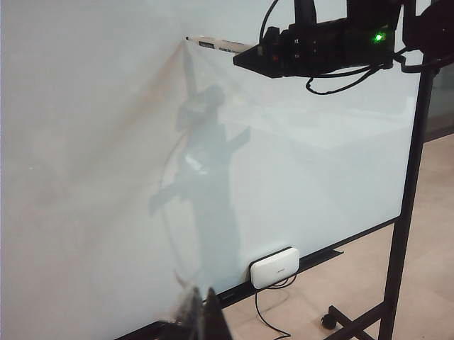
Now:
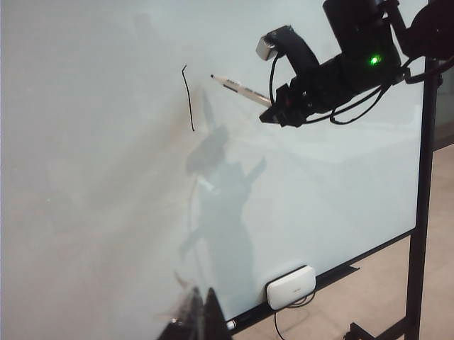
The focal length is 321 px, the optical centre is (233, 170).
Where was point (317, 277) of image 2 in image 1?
[301, 259]
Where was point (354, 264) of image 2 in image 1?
[338, 248]
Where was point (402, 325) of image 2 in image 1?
[379, 309]
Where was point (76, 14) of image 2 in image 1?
out of view
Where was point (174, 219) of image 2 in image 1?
[161, 194]
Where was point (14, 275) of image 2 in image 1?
out of view
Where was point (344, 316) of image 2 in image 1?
[323, 299]
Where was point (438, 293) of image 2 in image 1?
[415, 281]
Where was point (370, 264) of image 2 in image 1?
[352, 250]
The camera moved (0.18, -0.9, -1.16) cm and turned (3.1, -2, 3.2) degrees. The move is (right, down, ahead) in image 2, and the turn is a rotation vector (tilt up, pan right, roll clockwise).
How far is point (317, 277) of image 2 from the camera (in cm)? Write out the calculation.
Match in image 1: (301, 259)
Lens distortion: small
With the camera's turn undone = (301, 259) rotated by (-3.1, 2, -3.2) degrees = (320, 274)
Parallax in x = 320 - 317 = 3 px, too small to triangulate
Depth by eye ~ 79.3 cm
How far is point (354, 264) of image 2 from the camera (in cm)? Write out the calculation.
Match in image 1: (338, 248)
Lens distortion: small
With the camera's turn undone = (338, 248) rotated by (-3.1, 2, -3.2) degrees = (357, 261)
Parallax in x = 357 - 354 = 3 px, too small to triangulate
Depth by eye ~ 85.6 cm
